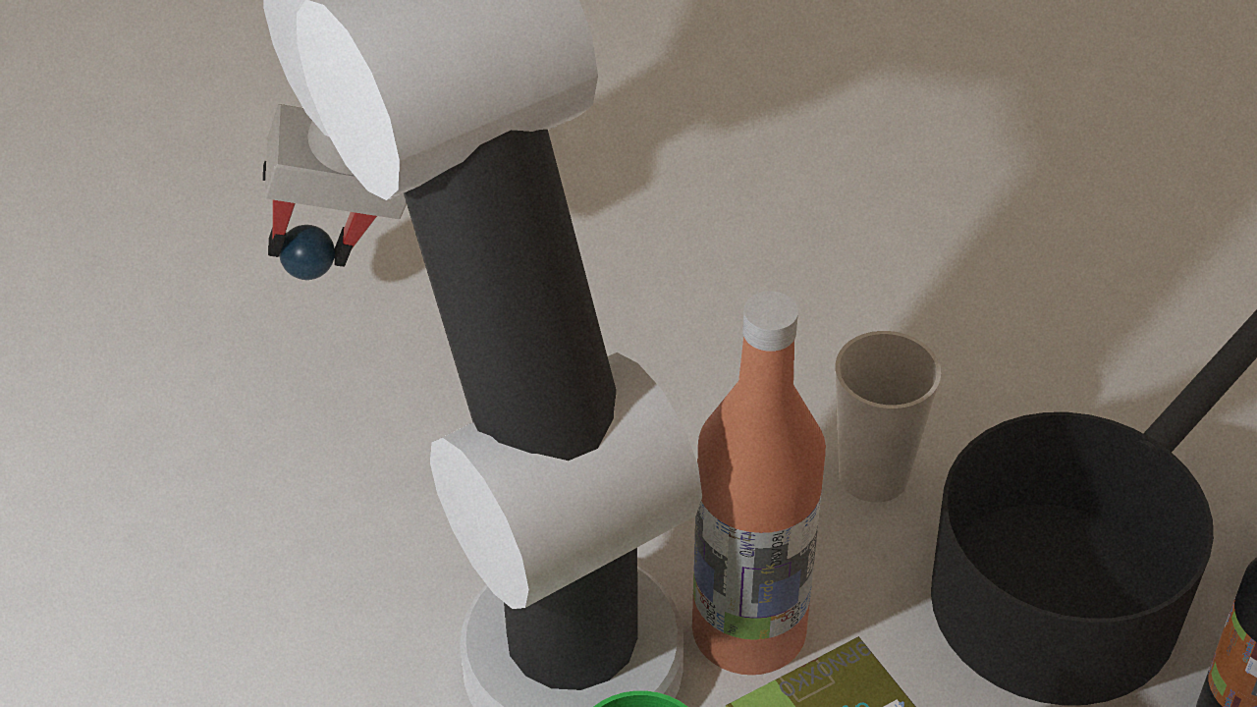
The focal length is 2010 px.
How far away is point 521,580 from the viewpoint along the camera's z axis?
1.121 metres

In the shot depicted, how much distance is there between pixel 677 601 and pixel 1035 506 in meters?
0.262

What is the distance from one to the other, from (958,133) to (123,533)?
750mm

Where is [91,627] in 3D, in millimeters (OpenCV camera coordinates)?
(-356, 182, 1333)

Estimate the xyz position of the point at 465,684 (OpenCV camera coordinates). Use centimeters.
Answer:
(-10.4, 21.2, 128.7)

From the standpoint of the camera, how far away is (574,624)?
3.953 feet

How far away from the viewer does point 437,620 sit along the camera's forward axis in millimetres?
1336

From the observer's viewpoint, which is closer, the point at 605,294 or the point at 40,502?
the point at 40,502

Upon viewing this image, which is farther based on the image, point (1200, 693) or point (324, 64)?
point (1200, 693)

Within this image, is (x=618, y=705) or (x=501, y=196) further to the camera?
(x=618, y=705)

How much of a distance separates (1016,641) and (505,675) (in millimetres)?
321

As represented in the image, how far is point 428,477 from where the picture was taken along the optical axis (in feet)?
4.657

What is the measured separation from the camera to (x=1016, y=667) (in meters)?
1.273

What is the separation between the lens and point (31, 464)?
142.9 centimetres

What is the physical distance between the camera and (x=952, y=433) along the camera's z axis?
1445mm

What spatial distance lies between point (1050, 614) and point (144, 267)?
75.5 cm

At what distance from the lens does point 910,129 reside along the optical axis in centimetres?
167.3
